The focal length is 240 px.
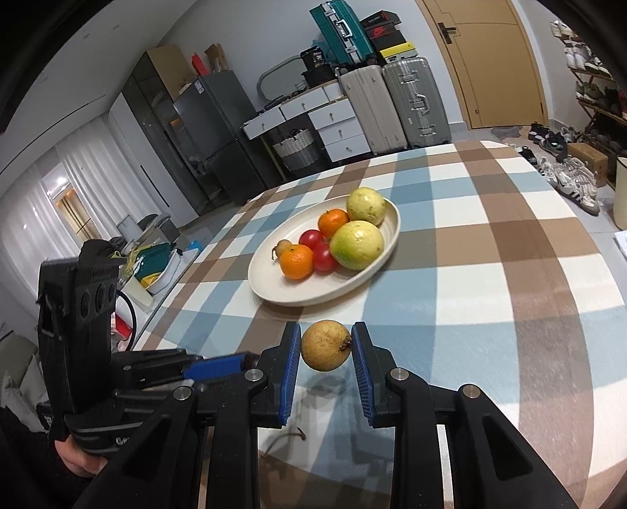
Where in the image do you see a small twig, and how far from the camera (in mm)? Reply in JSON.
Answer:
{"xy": [290, 437], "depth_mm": 150}

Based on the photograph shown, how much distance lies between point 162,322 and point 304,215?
1.068ft

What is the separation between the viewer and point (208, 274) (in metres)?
0.42

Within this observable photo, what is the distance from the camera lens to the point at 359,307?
0.22 m

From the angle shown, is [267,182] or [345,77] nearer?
[345,77]

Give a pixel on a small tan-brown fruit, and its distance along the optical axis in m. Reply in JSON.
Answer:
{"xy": [325, 345], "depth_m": 0.118}

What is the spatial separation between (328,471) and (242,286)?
0.27 metres

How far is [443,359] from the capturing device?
0.492 ft

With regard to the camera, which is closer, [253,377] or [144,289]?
[253,377]

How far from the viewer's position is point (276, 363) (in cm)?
8.6

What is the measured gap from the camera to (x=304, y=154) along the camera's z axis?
1854 millimetres

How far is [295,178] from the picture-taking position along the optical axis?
82.40 inches

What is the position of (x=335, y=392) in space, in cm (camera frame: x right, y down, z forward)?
(0.8, 9.2, 16.6)

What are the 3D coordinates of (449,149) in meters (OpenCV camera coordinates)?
(0.255, -0.250, 0.400)

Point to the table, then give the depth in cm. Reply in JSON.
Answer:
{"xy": [490, 255], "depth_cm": 19.2}

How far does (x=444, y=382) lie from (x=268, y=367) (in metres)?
0.12

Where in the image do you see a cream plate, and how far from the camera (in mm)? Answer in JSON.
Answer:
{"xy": [274, 290], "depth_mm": 283}

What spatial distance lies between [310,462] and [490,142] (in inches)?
23.29

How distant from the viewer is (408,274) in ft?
0.73

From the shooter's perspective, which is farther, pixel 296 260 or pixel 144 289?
pixel 144 289

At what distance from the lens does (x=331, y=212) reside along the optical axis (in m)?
0.30
